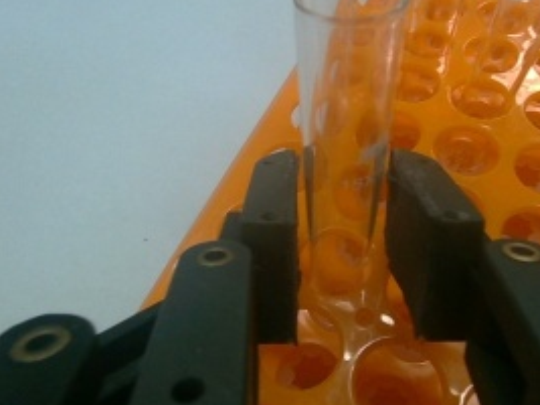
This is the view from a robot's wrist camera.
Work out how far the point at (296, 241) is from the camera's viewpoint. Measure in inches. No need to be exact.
3 in
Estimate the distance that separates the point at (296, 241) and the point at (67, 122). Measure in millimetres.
188 mm
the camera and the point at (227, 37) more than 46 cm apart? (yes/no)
no
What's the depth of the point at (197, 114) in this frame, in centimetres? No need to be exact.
22 cm
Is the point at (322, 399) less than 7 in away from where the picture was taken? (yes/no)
yes
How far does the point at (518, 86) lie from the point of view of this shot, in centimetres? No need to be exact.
13 cm
